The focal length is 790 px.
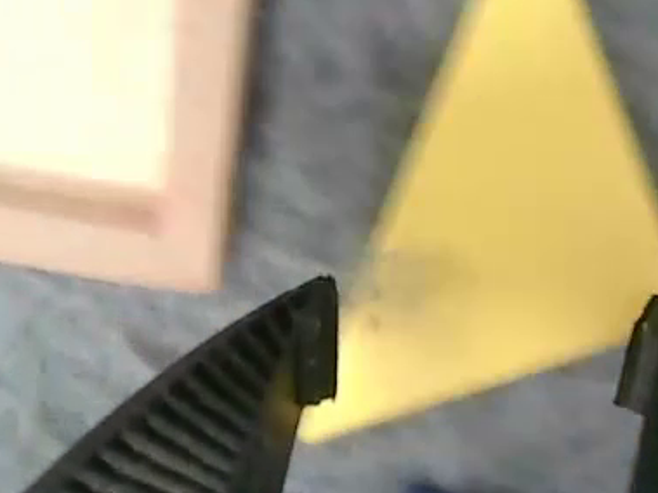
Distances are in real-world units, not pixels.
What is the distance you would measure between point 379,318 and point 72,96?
64 mm

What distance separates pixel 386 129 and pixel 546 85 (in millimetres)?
27

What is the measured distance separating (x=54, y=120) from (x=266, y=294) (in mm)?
47

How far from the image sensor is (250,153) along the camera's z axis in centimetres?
13.4

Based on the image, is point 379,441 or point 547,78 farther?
point 379,441

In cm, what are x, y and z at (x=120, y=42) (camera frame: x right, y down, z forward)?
(-3.4, -3.3, 12.6)

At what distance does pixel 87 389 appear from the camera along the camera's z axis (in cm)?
15.5

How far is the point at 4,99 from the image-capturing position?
0.435ft

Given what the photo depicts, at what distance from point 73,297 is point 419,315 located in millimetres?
63

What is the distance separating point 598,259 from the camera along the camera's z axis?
0.132 m

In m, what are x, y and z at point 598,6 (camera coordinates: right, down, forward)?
(0.042, -0.037, 0.119)

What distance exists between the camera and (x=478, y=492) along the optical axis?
0.155 metres

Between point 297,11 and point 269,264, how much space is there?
45 mm

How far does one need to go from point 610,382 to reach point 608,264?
2.4 centimetres

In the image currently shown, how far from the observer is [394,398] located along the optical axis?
146 mm

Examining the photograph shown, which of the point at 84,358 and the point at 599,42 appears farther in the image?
the point at 84,358

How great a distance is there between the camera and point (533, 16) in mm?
118

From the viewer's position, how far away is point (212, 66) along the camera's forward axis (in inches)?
4.71

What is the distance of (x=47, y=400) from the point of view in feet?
0.514

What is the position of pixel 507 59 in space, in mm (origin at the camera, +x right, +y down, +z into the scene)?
(28, -29, 121)
